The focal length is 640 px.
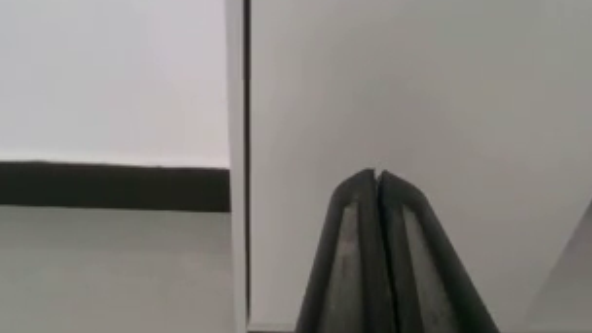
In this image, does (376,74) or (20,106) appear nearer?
(376,74)

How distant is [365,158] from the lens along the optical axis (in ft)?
1.19

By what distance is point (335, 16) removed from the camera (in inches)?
12.00

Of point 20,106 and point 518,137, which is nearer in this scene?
point 518,137

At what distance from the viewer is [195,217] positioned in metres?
0.71

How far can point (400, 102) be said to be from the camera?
33.8 cm

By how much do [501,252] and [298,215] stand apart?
14.4 cm

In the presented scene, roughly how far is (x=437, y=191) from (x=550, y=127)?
0.07 metres

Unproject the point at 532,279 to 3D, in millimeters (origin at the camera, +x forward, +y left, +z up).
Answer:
(445, -171, -82)

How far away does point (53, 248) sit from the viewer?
2.216 ft

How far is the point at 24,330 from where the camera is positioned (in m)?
0.61

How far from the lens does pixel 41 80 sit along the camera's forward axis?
623mm

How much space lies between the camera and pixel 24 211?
703mm

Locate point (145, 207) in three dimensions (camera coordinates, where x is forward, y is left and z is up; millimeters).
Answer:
(712, 167, -47)

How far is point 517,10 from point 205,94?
0.38m

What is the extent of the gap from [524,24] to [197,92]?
385mm

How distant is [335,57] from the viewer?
1.047 ft

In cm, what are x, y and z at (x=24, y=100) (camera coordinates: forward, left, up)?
(63.7, 26.5, 6.3)

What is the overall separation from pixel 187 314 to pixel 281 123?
34.6 cm

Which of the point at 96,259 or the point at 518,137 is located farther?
the point at 96,259

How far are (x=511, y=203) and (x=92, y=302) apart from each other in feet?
1.42
